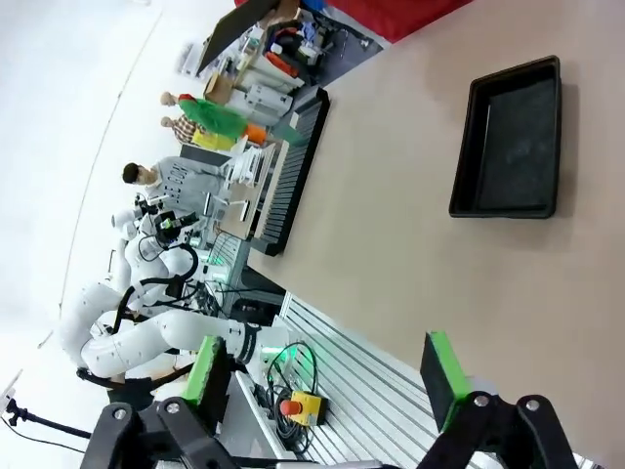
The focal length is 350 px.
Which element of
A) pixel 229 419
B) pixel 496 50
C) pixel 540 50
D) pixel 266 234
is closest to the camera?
pixel 540 50

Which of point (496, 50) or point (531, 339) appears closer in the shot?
point (531, 339)

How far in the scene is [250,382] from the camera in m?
1.184

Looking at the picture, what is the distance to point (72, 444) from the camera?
2204 mm

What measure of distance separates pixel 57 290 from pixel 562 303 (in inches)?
236.22

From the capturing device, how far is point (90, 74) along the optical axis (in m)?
4.217

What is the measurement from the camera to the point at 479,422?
84mm

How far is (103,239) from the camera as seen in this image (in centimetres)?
473.5

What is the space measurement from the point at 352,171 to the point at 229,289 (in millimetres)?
1547

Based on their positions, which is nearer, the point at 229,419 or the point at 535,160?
the point at 535,160

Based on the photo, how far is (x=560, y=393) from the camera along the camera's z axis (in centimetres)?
23.3

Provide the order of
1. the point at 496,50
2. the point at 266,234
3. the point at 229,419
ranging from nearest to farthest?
1. the point at 496,50
2. the point at 266,234
3. the point at 229,419

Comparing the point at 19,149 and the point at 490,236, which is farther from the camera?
the point at 19,149

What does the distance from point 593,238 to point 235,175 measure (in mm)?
2655

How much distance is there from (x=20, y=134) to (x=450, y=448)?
19.964 feet

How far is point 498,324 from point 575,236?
4.67 inches

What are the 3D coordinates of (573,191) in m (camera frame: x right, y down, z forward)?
(0.254, -0.049, 0.275)

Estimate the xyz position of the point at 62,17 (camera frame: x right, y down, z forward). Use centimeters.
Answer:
(-405.4, -362.4, 372.9)

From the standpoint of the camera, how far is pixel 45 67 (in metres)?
3.813

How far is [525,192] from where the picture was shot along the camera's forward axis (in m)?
0.315

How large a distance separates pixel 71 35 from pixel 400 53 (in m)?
5.907

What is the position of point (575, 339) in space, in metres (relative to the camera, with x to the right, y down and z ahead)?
(0.227, 0.084, 0.237)

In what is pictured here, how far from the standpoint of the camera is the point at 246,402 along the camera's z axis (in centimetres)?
110.6
